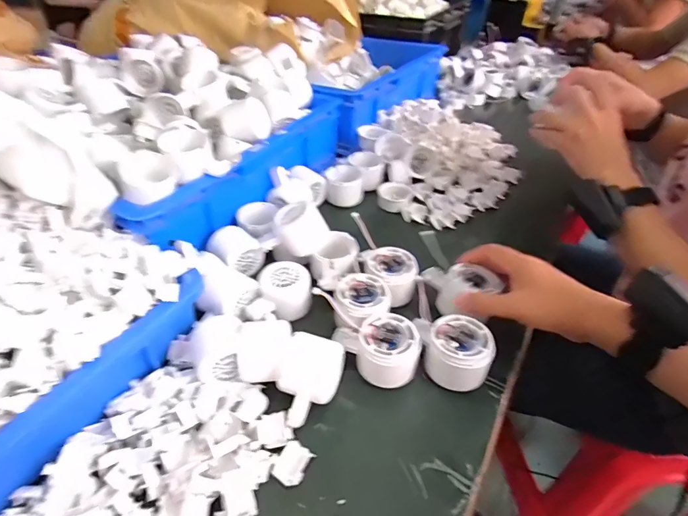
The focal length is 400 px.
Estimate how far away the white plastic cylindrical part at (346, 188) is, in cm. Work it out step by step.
Opposite edges: (344, 164), (344, 208)
Physical span: about 7.1 cm
Span in the image = 208 - 164 = 44 px
Distance = focal length * physical span / span in the image = 400 * 7.1 / 44 = 64.5 cm
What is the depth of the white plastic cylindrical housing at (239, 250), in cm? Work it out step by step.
Opposite edges: (214, 232), (262, 266)
Physical span: about 7.6 cm
Span in the image = sqrt((262 - 214)^2 + (266 - 232)^2) = 59 px
Distance = focal length * physical span / span in the image = 400 * 7.6 / 59 = 51.5 cm
